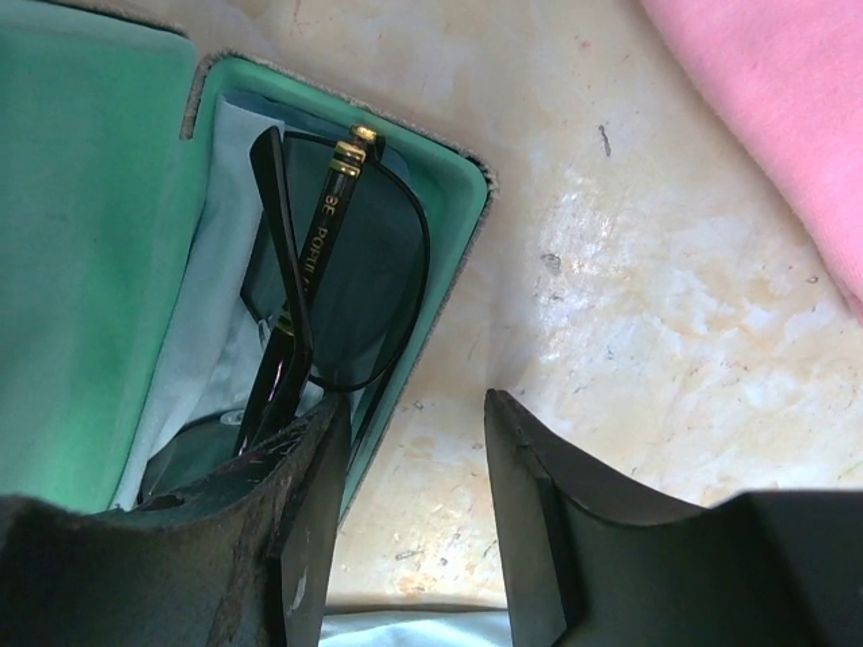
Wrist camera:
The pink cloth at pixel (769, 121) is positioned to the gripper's right.
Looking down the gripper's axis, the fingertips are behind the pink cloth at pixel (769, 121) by 1.9 centimetres.
